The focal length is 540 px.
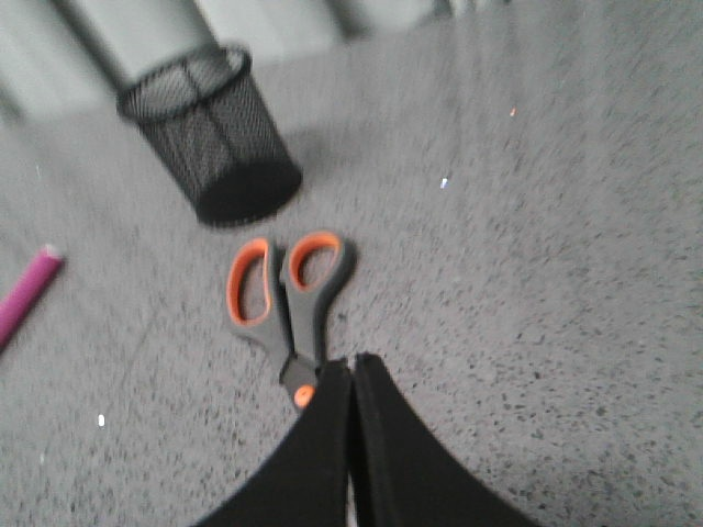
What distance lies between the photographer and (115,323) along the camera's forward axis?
332mm

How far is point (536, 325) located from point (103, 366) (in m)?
0.236

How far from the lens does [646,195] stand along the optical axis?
0.901 ft

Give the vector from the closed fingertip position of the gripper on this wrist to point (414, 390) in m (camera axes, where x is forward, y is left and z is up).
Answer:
(0.120, -0.025, -0.029)

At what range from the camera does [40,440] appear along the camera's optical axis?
0.283 metres

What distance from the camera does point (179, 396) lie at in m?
0.275

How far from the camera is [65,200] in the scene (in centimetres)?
47.7

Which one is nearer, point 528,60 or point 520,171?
point 520,171

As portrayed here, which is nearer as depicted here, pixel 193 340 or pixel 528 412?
pixel 528 412

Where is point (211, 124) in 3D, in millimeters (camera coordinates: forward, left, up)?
(314, 84, 74)

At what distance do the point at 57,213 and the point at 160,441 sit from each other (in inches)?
11.37

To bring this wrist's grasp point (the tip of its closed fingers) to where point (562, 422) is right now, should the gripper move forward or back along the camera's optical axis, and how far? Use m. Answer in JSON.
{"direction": "forward", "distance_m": 0.090}

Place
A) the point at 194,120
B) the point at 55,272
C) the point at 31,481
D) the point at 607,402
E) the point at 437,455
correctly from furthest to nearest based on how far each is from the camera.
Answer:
the point at 55,272 > the point at 194,120 > the point at 31,481 > the point at 607,402 > the point at 437,455

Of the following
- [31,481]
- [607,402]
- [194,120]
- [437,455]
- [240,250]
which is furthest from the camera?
[240,250]

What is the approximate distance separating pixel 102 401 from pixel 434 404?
0.588 ft

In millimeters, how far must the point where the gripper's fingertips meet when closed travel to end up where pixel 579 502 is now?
116

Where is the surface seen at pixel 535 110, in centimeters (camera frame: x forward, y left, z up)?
(35.8, -11.9, 9.4)

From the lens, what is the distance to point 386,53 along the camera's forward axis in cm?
49.6

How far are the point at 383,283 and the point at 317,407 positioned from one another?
19.9 centimetres

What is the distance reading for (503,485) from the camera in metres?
0.197

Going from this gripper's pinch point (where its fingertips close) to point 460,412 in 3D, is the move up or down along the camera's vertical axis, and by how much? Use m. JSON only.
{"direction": "down", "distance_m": 0.034}

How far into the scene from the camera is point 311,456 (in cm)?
7.6

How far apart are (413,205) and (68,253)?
268 mm

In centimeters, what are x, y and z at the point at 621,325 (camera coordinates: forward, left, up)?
(22.8, -11.2, -3.1)

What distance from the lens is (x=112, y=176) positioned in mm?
485

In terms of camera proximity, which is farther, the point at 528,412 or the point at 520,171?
the point at 520,171

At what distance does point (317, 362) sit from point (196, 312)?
98 millimetres
